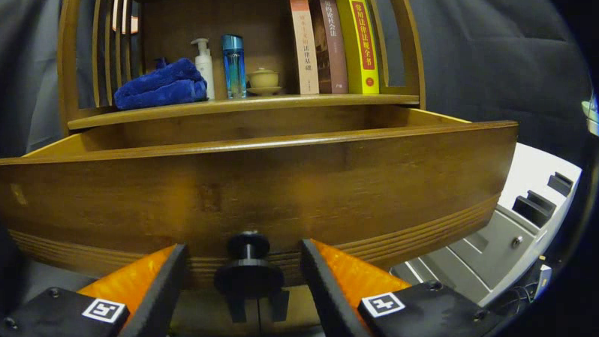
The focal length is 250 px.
how far away is the cabinet at [243, 6] from the camera in this shot
Report lengths in millimetres. No need to be exact.
Answer:
Approx. 545 millimeters.
Is the countertop at [243, 105] at less than 600 millimeters from the camera? Write 1 for yes and 0 for no.
Answer:
1
Tell which is farther away: the blue cloth at [162, 84] or the point at [203, 4].
Answer:
The point at [203, 4].
Say the depth of the small cup at [264, 78]. Report lengths in millimetres. No need to be exact.
Answer:
Approx. 552 millimeters.
Which of the two, the point at [173, 235] or the point at [139, 165], is further from the camera?
Answer:
The point at [173, 235].
